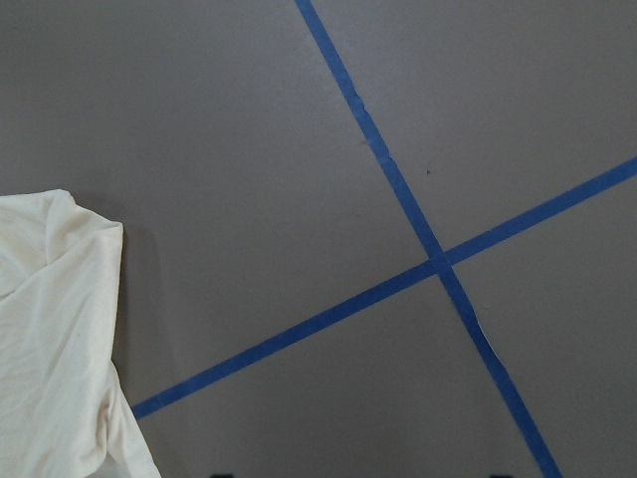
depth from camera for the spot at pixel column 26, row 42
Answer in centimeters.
37.3 cm
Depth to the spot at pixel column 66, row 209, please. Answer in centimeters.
32.8 cm
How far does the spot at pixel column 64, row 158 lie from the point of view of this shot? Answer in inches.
13.9 in
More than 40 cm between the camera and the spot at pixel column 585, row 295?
nope
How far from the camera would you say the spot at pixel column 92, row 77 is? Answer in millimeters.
359 mm
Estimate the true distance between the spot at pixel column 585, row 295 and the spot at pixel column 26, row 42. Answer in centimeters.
45.6 cm
